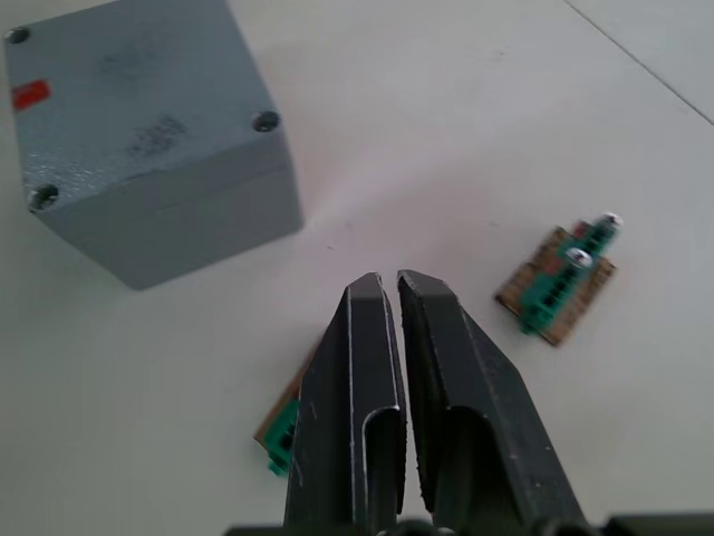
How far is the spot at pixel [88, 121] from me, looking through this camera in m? 0.129 meters
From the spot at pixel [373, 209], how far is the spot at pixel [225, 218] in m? 0.058 meters
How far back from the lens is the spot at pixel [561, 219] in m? 0.169 meters
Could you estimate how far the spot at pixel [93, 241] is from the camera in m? 0.132 meters
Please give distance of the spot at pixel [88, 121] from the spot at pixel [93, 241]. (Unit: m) 0.036 meters
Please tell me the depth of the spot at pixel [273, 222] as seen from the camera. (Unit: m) 0.162 meters
